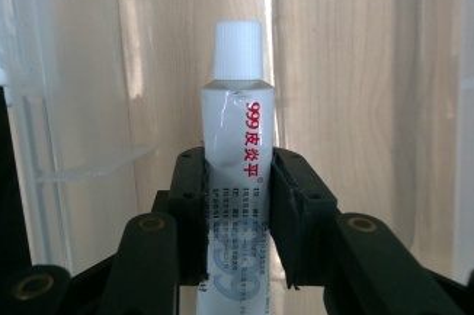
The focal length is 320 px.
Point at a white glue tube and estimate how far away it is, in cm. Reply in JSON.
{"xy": [233, 304], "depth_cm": 9.5}
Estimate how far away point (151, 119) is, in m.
0.192
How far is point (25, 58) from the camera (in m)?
0.095
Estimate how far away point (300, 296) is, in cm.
20.8
